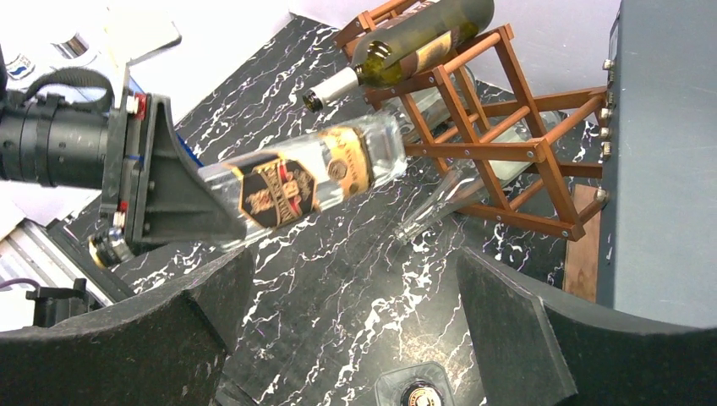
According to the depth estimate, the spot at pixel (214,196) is 27.4cm from the camera.
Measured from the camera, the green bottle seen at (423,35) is 46.0cm away.
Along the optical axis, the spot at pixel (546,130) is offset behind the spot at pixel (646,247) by 29.5cm.
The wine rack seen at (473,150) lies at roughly 46.5cm from the camera.
